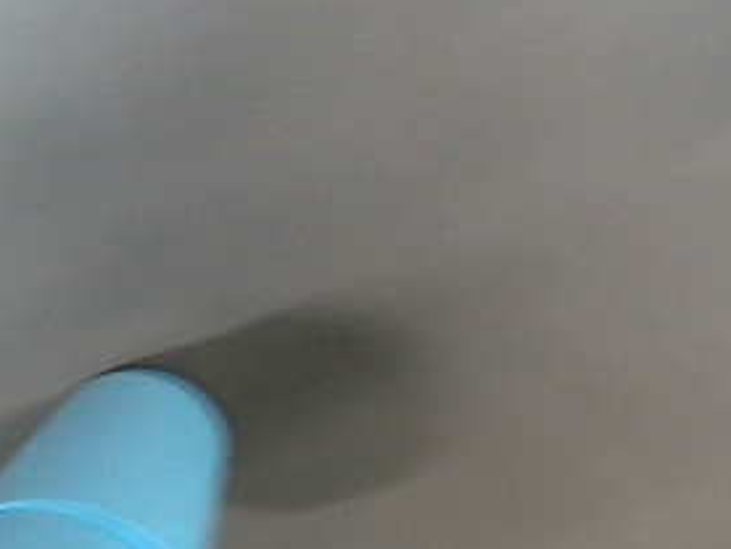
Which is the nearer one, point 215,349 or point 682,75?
point 682,75

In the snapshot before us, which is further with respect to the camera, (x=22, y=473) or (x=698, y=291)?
(x=698, y=291)

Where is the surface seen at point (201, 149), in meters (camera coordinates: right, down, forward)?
(-0.050, -0.039, 0.317)

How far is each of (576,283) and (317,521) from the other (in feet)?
0.447

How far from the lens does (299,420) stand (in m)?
0.360

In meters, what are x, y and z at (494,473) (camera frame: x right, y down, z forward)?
(0.046, 0.071, 0.363)

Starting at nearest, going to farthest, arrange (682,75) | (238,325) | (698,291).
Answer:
1. (682,75)
2. (698,291)
3. (238,325)

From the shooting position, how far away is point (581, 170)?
304 mm

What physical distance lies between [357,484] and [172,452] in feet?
0.280

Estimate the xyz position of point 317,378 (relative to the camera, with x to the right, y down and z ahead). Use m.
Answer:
(-0.016, 0.035, 0.352)

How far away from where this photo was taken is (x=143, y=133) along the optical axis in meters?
0.317

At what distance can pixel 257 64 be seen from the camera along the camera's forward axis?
0.301 m

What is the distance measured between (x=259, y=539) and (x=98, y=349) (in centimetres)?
9.6

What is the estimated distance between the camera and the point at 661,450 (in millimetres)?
349

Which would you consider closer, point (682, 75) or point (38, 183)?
point (682, 75)

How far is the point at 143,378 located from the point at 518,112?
0.492ft

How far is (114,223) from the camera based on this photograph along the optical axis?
333mm

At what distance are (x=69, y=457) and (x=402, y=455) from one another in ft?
0.399

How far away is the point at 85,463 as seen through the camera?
11.32 inches

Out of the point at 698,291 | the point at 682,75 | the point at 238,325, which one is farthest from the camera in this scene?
the point at 238,325

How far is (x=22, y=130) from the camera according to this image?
321 mm

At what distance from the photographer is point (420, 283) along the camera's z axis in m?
0.330

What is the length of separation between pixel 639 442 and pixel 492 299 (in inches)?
2.97
